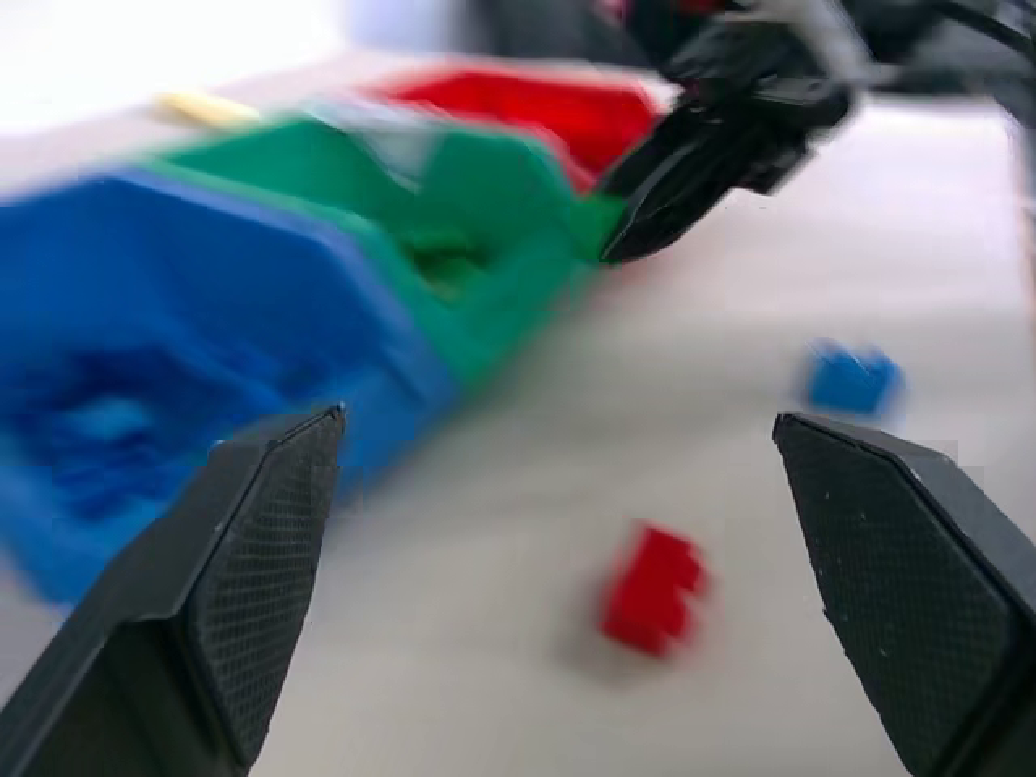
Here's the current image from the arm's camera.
Prompt: Set the gripper width for the red block at (654, 586): how wide is it?
Response: 2.3 centimeters

Prompt: Give an estimate of the overall length of the red block at (654, 586).
Response: 3.6 centimeters

